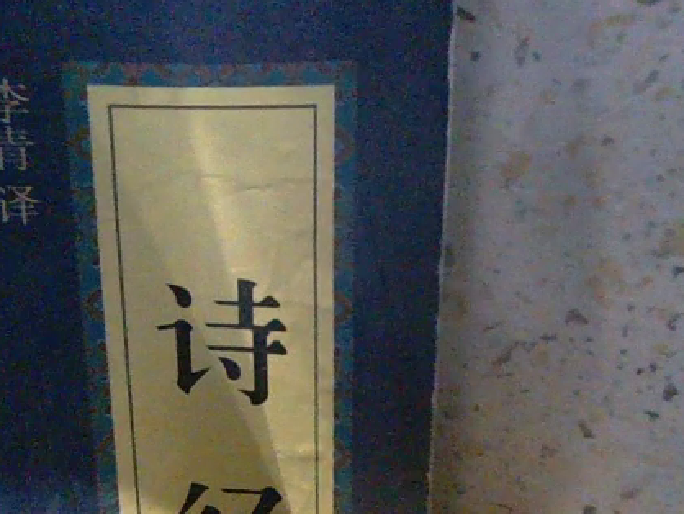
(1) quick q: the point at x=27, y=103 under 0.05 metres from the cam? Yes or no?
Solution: no
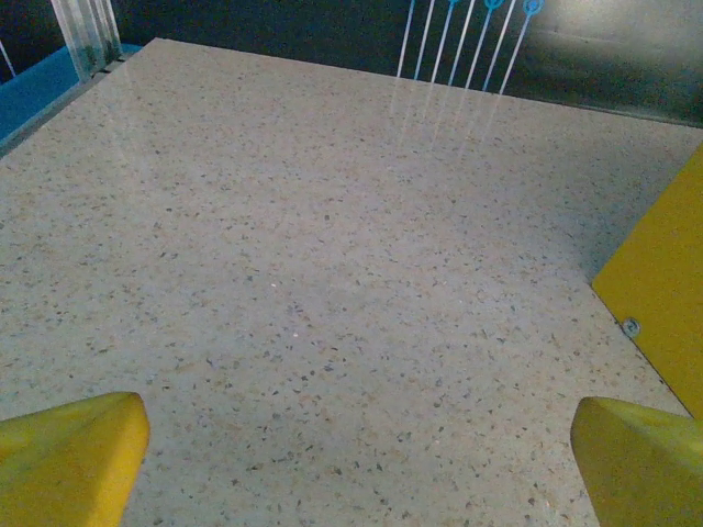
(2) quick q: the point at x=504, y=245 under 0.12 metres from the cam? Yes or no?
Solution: no
